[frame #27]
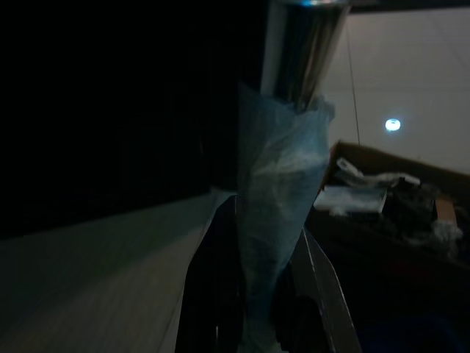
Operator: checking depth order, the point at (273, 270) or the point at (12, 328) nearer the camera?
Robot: The point at (273, 270).
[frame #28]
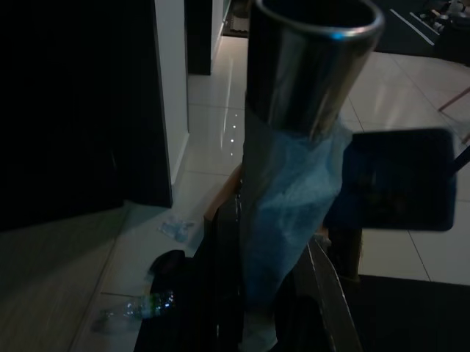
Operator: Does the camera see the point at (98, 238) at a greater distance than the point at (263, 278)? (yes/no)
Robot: Yes.
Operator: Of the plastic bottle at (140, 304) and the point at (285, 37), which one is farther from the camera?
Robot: The plastic bottle at (140, 304).
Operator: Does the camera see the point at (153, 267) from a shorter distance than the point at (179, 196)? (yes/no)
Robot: Yes.
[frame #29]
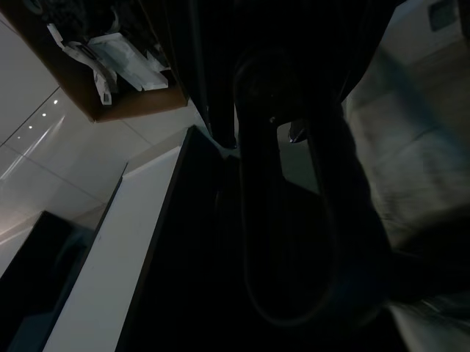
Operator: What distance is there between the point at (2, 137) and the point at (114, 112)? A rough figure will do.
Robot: Approx. 57 cm.
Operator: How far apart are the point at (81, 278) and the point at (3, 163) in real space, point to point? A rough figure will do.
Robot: Approx. 66 cm.
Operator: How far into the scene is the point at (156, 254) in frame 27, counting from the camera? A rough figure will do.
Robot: Approx. 87 cm.
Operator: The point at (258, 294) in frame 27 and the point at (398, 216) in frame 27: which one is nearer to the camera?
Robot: The point at (258, 294) in frame 27.
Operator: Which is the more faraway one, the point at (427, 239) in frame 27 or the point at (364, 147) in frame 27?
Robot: The point at (364, 147) in frame 27.
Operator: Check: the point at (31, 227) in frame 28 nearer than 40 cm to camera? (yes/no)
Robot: No.
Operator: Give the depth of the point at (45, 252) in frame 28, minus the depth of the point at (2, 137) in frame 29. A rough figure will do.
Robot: -13 cm.
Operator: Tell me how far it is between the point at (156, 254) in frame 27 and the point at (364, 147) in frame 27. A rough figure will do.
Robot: Approx. 68 cm.
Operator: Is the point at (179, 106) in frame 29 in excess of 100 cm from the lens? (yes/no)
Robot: No.
